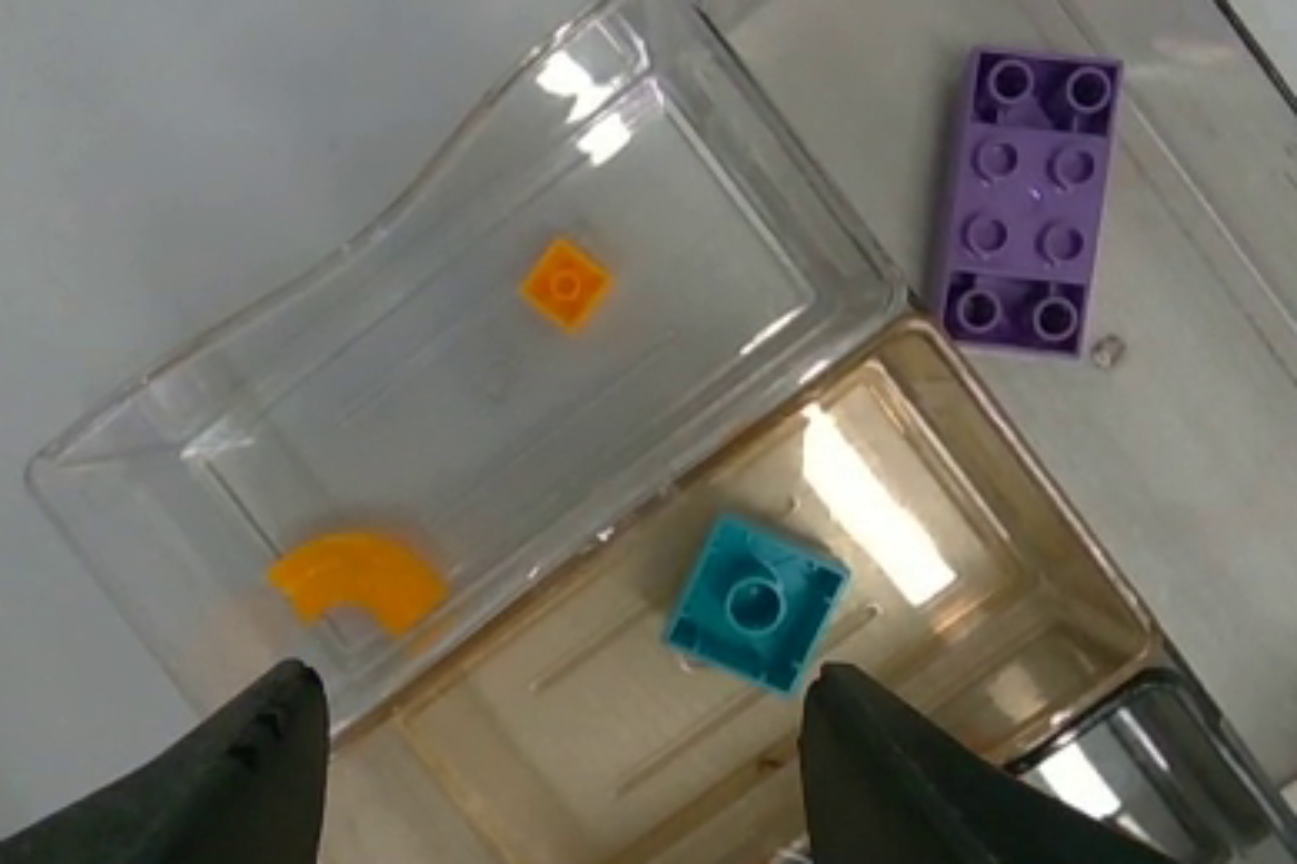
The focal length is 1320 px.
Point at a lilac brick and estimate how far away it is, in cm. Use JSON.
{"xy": [1035, 111], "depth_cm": 28.1}
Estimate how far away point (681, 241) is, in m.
0.304
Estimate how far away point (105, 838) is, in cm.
9.3
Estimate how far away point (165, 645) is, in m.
0.326
